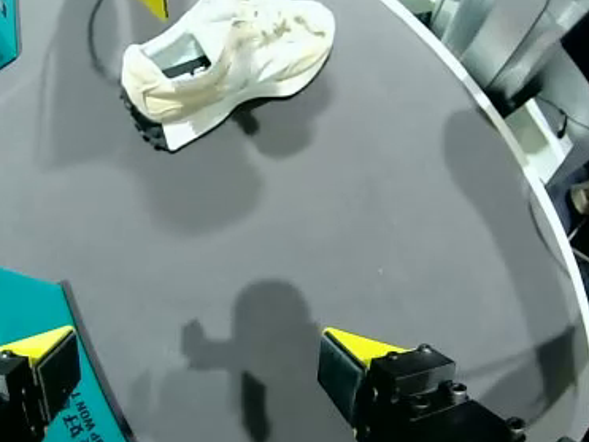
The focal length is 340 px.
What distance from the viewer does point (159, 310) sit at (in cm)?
29.8

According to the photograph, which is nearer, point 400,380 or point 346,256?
point 400,380

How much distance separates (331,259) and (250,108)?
0.20 meters

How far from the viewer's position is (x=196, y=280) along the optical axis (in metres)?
0.31

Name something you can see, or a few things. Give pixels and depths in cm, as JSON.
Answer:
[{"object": "shoe", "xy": [226, 64], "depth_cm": 29.8}]

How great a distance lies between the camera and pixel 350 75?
1.378 ft

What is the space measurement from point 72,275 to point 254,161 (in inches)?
9.18

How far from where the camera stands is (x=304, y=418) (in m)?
0.29

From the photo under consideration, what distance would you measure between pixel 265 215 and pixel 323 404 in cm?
20.2

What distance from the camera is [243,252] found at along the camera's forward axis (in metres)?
0.33

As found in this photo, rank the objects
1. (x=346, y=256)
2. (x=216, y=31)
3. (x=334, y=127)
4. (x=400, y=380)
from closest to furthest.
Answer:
1. (x=400, y=380)
2. (x=216, y=31)
3. (x=346, y=256)
4. (x=334, y=127)

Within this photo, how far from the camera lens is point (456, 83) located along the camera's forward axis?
0.46 m

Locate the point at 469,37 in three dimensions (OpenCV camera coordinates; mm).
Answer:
(451, -419, 643)

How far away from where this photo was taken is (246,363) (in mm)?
298

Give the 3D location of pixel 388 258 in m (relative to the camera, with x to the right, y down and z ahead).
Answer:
(0.102, 0.039, 0.351)

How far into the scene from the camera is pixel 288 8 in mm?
321

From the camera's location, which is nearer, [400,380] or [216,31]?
[400,380]

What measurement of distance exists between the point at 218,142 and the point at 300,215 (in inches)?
4.80
